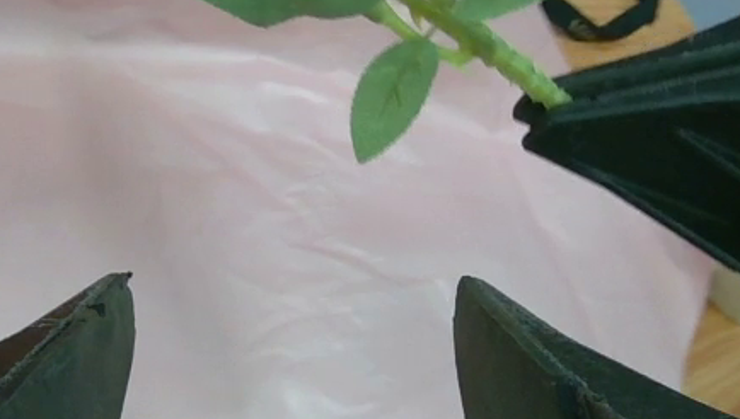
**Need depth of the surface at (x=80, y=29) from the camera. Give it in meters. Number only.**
0.461

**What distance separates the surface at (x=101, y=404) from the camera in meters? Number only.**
0.119

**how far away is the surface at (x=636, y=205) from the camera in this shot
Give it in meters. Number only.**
0.216

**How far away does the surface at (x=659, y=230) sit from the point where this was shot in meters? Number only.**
0.649

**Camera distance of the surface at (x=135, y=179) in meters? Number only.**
0.448

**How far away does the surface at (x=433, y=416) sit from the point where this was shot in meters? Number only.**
0.462

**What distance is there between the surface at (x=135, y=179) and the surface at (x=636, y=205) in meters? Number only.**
0.321

